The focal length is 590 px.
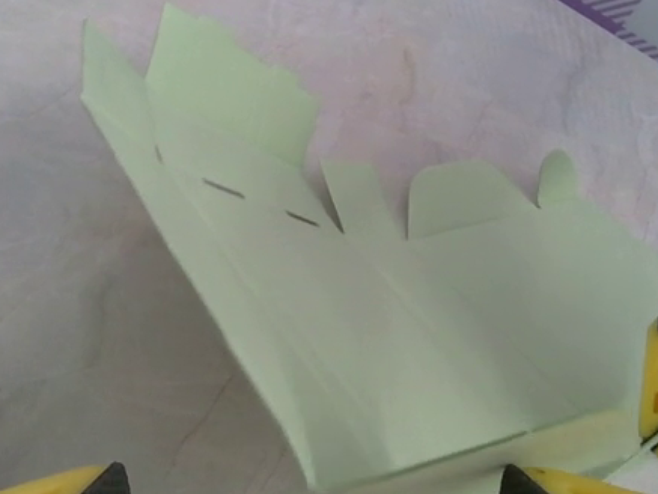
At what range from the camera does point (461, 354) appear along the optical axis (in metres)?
0.262

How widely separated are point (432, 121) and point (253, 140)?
138 millimetres

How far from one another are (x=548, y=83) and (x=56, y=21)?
348mm

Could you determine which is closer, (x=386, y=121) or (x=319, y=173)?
(x=319, y=173)

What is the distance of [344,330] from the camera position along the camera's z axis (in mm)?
234

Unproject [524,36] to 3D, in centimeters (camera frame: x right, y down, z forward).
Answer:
(16.3, -17.5, 50.5)

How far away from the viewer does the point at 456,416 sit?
0.229 m

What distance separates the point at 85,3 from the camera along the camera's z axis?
13.56 inches

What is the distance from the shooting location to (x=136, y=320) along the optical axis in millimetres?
228

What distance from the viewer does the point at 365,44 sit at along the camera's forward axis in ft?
1.358

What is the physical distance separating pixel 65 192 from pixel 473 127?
10.06 inches

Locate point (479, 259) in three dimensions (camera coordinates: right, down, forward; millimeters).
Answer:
(79, 7, 312)

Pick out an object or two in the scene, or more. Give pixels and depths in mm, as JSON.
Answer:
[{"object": "box", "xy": [410, 321], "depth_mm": 264}]

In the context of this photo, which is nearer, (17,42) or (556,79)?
(17,42)

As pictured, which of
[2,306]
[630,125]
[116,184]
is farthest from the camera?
[630,125]

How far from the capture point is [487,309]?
0.290 m

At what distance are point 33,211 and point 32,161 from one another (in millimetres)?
29

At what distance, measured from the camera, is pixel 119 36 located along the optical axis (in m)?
0.334
